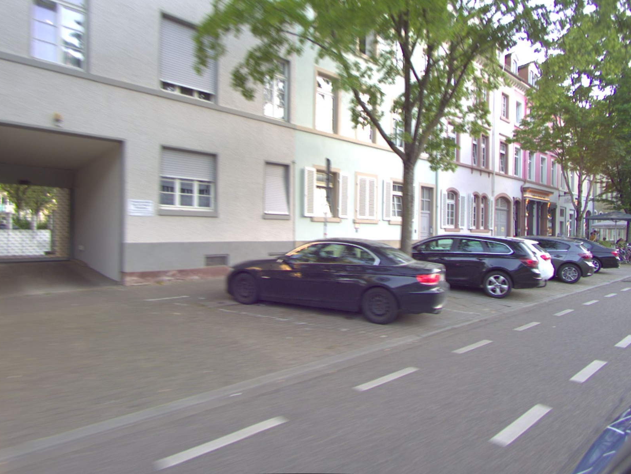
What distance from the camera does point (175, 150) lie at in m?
10.3

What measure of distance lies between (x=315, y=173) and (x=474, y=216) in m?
11.5

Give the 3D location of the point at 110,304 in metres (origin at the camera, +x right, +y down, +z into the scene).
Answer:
(-3.88, 1.23, 7.33)

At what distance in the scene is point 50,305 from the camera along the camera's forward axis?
23.4 ft

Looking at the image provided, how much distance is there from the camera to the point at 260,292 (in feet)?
25.4

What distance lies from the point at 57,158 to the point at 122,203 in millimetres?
4853

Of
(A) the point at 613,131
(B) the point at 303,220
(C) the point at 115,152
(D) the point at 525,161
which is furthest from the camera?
(D) the point at 525,161

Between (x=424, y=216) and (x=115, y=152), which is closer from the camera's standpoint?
(x=115, y=152)

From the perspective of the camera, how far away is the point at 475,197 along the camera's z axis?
68.7ft

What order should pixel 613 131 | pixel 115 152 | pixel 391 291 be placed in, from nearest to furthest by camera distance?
pixel 391 291 < pixel 115 152 < pixel 613 131

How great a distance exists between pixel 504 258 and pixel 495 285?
3.17 feet

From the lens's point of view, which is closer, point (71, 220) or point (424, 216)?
point (71, 220)

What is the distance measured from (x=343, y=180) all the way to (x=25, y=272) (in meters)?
10.3

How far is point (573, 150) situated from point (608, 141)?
135cm

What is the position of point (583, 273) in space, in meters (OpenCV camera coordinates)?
(8.78, 1.15, 13.09)

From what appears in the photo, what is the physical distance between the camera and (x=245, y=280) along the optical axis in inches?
310

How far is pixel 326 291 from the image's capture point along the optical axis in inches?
278

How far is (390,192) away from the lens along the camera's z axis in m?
16.2

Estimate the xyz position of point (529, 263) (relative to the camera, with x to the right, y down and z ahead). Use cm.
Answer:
(513, 61, 951)

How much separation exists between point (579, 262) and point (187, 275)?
41.3 ft

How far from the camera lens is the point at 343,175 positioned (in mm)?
14353

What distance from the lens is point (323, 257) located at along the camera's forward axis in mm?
8777

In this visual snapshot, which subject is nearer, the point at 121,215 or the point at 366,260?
the point at 366,260
